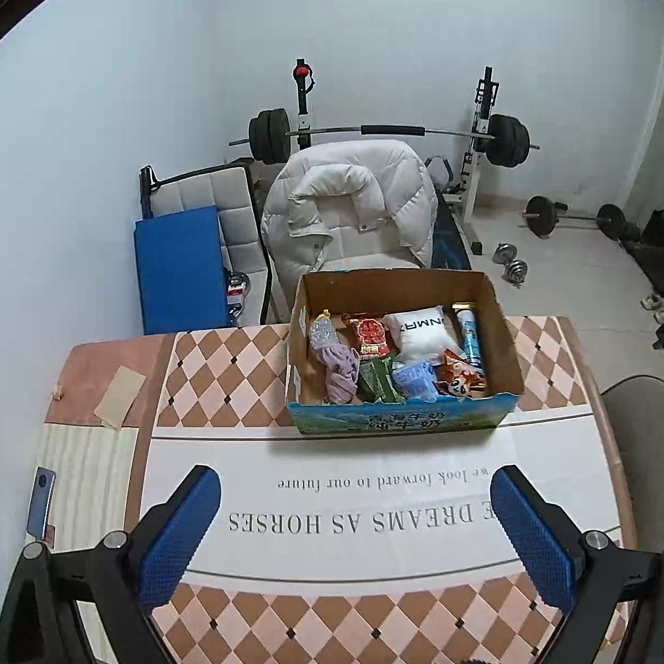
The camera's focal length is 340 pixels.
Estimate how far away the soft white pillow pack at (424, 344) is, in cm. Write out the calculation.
Real size: about 9.2 cm
Endpoints: (414, 311), (430, 363)
Size in pixels = sqrt((430 - 414)^2 + (363 - 311)^2) = 54 px
Distance from the camera = focal length * real size / size in pixels = 340 * 9.2 / 54 = 57.9 cm
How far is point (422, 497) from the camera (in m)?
0.464
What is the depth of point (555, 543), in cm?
6.9
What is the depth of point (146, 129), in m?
0.788
